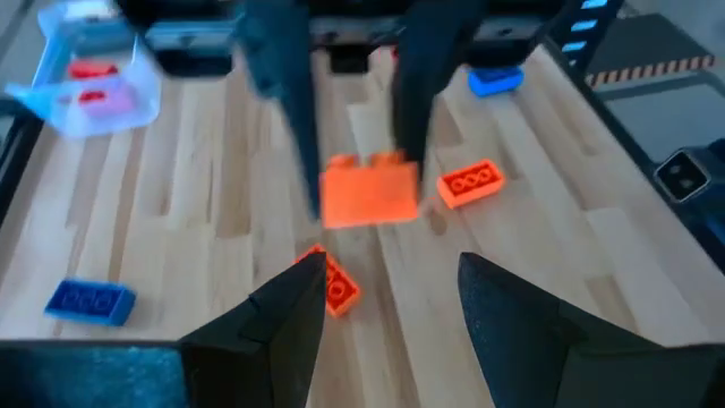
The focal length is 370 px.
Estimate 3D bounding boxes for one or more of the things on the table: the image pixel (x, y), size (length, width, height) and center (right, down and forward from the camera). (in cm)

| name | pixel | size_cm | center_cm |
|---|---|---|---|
| blue toy brick | [84, 302] | [7.2, 3.5, 2.2] | [-24.8, 9.4, 33.9] |

